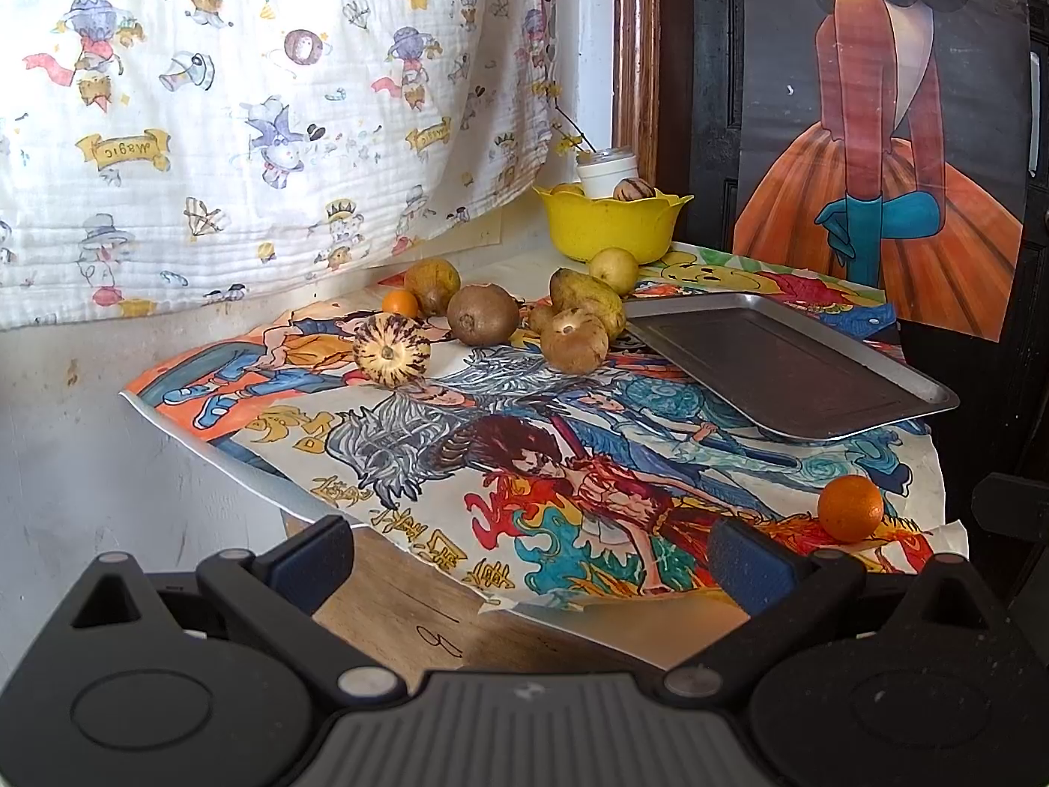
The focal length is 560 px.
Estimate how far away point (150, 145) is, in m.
0.289
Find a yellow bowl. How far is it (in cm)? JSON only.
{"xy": [586, 225], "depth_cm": 69.0}
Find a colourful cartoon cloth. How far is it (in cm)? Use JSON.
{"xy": [203, 84], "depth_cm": 30.7}
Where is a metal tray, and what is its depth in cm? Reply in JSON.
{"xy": [807, 381], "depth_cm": 38.6}
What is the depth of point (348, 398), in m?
0.337
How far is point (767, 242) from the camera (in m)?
0.977
